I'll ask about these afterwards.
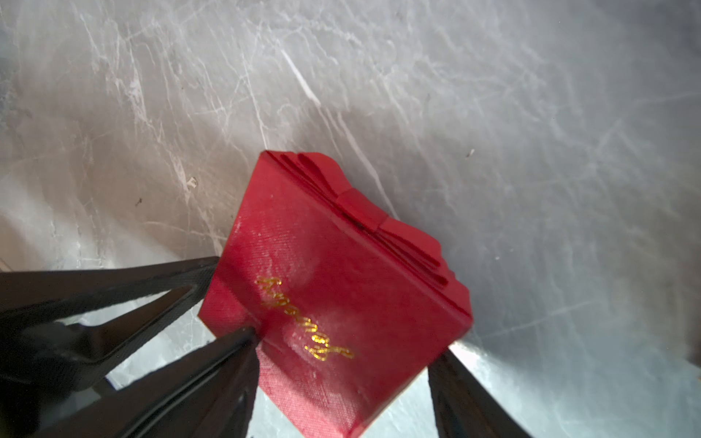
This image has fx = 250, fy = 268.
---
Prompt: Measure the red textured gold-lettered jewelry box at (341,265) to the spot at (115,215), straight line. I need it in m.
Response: around 0.201m

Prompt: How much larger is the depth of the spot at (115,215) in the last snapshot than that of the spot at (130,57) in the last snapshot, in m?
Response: around 0.029m

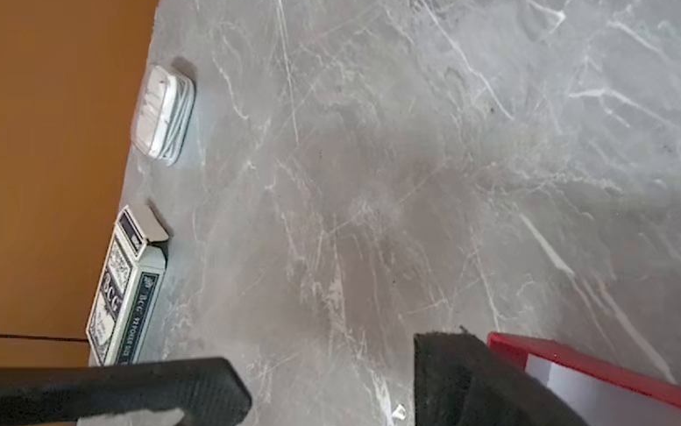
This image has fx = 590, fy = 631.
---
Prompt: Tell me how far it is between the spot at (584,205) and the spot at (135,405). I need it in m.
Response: around 0.136m

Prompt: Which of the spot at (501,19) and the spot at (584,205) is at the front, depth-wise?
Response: the spot at (584,205)

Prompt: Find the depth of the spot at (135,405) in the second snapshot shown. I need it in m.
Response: around 0.148m

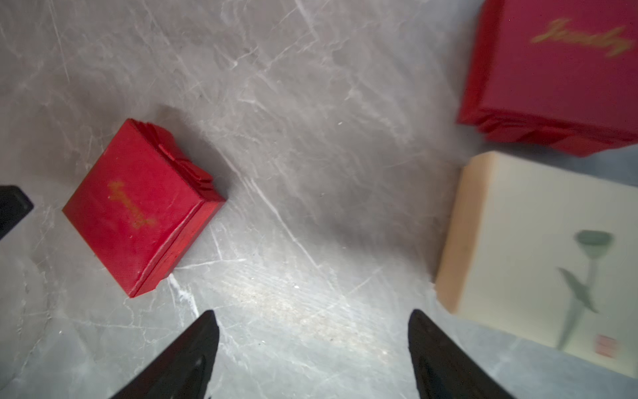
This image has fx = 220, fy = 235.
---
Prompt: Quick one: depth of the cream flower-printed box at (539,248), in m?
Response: around 0.116m

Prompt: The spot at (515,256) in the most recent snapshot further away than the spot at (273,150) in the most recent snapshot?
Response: nope

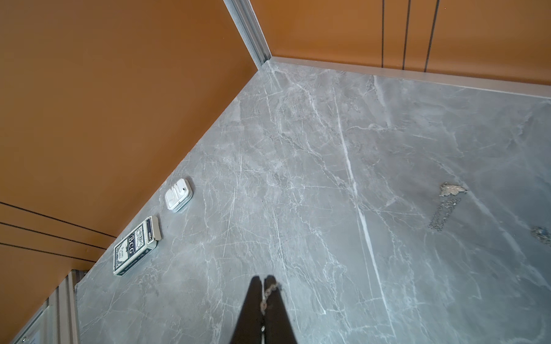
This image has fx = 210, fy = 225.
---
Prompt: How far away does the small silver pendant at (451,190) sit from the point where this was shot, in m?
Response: around 0.260m

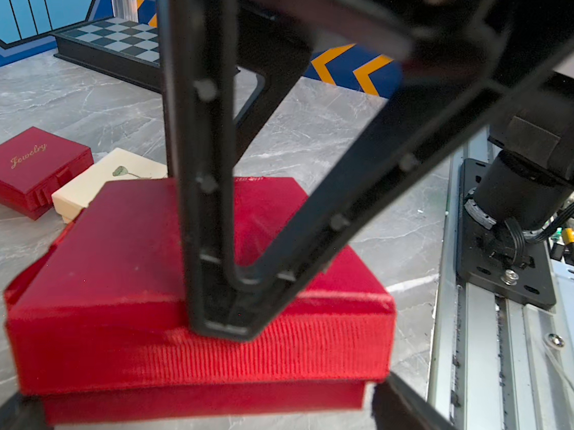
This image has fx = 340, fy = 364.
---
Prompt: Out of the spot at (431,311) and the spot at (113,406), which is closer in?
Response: the spot at (113,406)

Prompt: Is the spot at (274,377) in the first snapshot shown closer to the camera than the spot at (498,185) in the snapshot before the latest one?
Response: yep

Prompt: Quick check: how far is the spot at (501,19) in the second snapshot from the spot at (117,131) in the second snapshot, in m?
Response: around 0.462m

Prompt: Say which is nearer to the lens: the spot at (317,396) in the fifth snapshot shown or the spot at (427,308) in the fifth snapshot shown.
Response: the spot at (317,396) in the fifth snapshot shown

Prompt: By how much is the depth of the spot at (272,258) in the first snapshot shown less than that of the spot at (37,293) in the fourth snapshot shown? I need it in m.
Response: 0.351m

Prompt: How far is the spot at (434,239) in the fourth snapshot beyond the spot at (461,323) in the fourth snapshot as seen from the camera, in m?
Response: around 0.037m

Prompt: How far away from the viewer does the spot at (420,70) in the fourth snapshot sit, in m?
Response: around 0.384m

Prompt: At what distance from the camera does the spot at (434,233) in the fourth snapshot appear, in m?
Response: around 0.248m

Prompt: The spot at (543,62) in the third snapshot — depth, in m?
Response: around 0.120m

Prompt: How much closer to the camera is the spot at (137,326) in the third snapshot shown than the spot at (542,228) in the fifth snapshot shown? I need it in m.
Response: 0.186m

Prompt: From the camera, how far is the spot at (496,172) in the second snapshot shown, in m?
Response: around 0.216m

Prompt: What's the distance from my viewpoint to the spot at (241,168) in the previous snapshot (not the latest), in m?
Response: around 0.414m

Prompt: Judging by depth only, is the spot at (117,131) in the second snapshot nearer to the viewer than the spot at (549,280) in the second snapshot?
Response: nope

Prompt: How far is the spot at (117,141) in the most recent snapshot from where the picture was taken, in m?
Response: around 0.403m

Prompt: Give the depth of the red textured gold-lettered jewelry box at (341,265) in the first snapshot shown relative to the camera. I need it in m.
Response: around 0.080m

